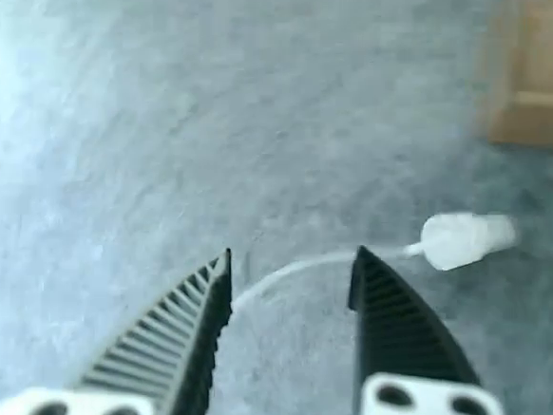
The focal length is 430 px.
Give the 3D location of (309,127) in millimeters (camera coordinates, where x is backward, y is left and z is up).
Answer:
(-262, -20, 49)

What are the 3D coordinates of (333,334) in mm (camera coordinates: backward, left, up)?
(-230, -31, -68)

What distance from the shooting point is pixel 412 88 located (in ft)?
0.82

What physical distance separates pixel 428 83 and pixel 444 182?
2.39 inches

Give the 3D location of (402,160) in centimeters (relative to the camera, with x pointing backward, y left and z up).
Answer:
(-23.9, -7.0, 2.6)

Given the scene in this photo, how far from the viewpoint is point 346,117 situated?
0.838ft

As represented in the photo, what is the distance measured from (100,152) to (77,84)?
0.191ft

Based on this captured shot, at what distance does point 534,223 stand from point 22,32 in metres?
0.38

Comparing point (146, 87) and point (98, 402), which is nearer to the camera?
point (98, 402)

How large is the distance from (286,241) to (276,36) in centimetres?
13.8

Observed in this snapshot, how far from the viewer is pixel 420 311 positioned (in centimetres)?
10.3

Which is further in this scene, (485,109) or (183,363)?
(485,109)

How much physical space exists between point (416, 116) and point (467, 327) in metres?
0.12

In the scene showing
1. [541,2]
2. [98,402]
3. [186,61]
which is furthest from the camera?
[186,61]

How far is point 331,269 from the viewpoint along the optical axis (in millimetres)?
234

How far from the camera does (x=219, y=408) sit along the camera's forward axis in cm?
24.3

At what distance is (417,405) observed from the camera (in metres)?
0.07

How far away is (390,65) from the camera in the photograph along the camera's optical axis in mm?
256

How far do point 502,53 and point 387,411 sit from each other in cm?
22.8

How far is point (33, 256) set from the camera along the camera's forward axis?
29.7cm

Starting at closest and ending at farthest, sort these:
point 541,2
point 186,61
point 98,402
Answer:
point 98,402 → point 541,2 → point 186,61

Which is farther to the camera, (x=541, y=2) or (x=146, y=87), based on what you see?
(x=146, y=87)

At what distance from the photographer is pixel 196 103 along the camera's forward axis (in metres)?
0.29
